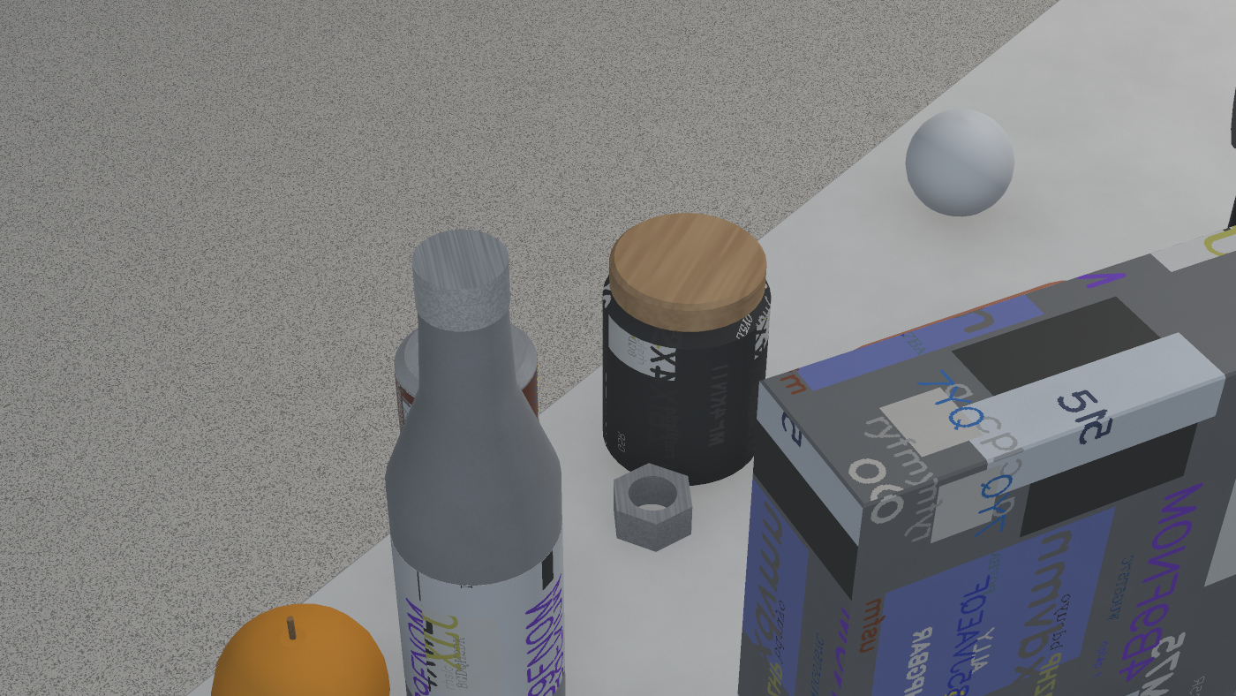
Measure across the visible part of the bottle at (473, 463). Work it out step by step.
True span ≈ 5.8 cm
Edges: (387, 466), (559, 461)
Apparent span = √((559 - 387)² + (466 - 461)²) = 172 px
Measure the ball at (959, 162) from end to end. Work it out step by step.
True span ≈ 5.4 cm
Edges: (921, 201), (998, 124)
Apparent span = √((998 - 921)² + (201 - 124)²) = 109 px
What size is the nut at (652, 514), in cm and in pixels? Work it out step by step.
True span ≈ 3.8 cm
Edges: (652, 465), (652, 550)
Apparent span = 550 - 465 = 85 px
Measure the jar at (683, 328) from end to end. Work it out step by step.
True span ≈ 11.1 cm
Edges: (674, 470), (692, 213)
Apparent span = √((692 - 674)² + (470 - 213)²) = 258 px
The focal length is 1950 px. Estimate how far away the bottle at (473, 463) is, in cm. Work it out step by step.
Distance from the camera = focal length × true span / apparent span = 1950 × 5.8 / 172 = 65.8 cm
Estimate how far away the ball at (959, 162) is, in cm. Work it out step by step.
Distance from the camera = focal length × true span / apparent span = 1950 × 5.4 / 109 = 96.6 cm
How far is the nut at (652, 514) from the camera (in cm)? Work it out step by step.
Distance from the camera = focal length × true span / apparent span = 1950 × 3.8 / 85 = 87.2 cm
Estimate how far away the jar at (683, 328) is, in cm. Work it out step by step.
Distance from the camera = focal length × true span / apparent span = 1950 × 11.1 / 258 = 83.9 cm
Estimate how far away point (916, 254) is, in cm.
98.3
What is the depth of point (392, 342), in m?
1.865
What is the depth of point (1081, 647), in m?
0.636
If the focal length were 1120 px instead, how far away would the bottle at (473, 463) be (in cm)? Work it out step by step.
Distance from the camera = focal length × true span / apparent span = 1120 × 5.8 / 172 = 37.8 cm
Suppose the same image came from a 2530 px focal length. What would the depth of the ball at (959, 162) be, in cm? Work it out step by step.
Distance from the camera = focal length × true span / apparent span = 2530 × 5.4 / 109 = 125.3 cm
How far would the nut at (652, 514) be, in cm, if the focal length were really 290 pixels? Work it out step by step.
Distance from the camera = focal length × true span / apparent span = 290 × 3.8 / 85 = 13.0 cm
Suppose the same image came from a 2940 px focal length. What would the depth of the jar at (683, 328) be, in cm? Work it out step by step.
Distance from the camera = focal length × true span / apparent span = 2940 × 11.1 / 258 = 126.5 cm
